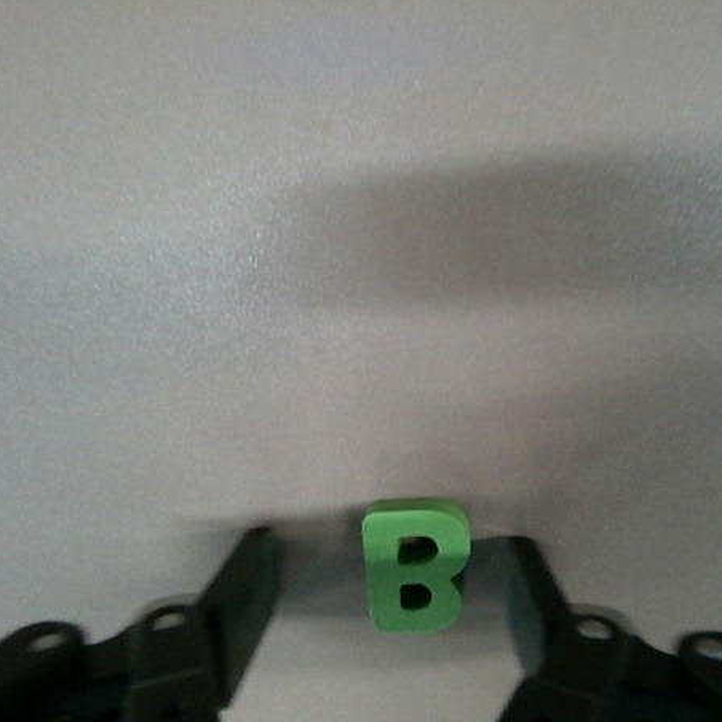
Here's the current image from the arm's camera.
Depth estimate for the small green letter, please. Use a full sentence.
The camera depth at the small green letter is 14.9 centimetres.
Width of the small green letter greater than 1.2 centimetres? Reply YES or NO.
YES.
